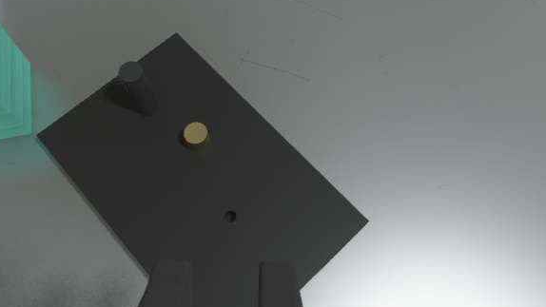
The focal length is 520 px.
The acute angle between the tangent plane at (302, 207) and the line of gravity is 90 degrees.
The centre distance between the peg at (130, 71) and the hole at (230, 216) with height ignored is 3.9 in.
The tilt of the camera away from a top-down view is 21 degrees.
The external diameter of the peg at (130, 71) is 0.6 in.
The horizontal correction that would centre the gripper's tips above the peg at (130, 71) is 6.4 in.
